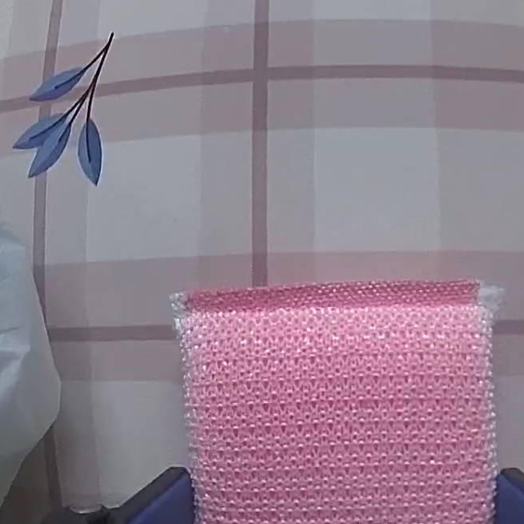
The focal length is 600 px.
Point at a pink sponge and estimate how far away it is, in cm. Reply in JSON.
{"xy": [340, 407], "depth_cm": 13.7}
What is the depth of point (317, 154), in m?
0.184
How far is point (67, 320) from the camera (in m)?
0.191
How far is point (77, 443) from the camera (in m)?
0.196
